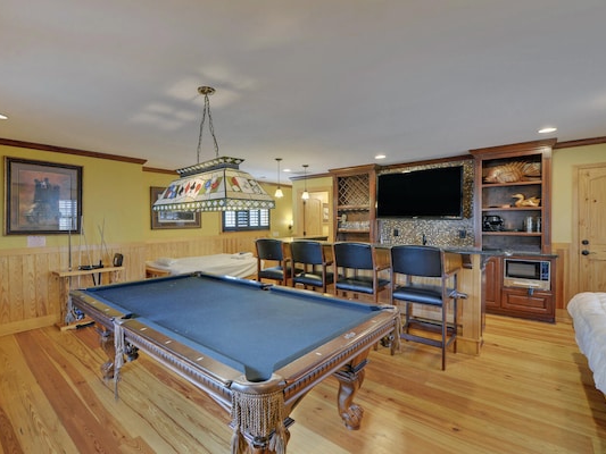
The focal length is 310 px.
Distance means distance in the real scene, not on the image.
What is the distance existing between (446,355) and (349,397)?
1.54 m

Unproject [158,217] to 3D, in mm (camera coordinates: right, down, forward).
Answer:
(-2770, -186, 5834)

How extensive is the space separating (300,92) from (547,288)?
162 inches

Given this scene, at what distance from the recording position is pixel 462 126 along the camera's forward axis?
346 centimetres

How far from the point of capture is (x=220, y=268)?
5091 mm

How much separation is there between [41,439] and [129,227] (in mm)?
3352

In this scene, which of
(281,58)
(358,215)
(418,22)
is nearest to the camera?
(418,22)

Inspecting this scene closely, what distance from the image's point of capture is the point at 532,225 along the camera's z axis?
456 cm

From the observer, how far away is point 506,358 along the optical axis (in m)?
3.15

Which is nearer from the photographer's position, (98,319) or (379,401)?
(98,319)

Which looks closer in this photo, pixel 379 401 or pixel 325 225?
pixel 379 401

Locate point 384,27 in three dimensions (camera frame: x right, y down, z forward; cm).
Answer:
(42, -103, 164)

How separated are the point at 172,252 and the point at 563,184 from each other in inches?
249

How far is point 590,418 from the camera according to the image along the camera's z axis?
2236mm

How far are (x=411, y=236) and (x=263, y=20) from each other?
4.74 metres

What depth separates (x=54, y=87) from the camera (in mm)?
2185

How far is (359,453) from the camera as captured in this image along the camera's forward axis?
1.85 metres

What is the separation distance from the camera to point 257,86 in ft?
7.51

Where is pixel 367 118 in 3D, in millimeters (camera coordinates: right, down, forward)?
(620, -1059, 3099)

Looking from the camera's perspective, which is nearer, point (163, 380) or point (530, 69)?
point (530, 69)

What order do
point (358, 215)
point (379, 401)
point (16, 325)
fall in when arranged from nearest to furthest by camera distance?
point (379, 401) < point (16, 325) < point (358, 215)

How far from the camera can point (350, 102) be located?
267cm

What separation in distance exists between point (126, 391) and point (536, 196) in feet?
17.7
